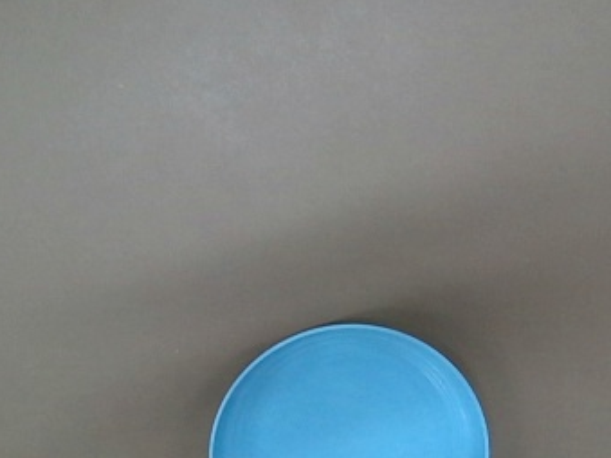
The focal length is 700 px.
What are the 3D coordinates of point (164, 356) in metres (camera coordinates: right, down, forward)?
(-0.100, 0.091, 0.506)

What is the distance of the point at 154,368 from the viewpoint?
50.7 cm

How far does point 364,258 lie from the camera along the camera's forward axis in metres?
0.496

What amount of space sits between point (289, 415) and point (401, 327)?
0.103m

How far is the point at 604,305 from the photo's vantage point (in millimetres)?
500

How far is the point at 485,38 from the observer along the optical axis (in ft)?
1.565

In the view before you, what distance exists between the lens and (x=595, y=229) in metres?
0.493

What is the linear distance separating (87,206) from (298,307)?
16.3 centimetres

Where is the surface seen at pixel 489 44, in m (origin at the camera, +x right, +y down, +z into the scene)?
(0.127, -0.128, 0.477)

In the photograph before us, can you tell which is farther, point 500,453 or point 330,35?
point 500,453

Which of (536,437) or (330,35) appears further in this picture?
(536,437)

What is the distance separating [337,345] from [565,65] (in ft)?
0.829

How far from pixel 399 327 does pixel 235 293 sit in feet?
0.394

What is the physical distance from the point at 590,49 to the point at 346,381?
290 millimetres

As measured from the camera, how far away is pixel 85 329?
50.3cm

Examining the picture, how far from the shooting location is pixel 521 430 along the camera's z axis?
512mm

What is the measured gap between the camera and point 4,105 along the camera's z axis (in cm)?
48.4

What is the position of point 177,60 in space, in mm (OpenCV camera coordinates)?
(-86, -114, 479)

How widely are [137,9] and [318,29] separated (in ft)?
0.399

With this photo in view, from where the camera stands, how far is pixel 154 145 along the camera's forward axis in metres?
0.487
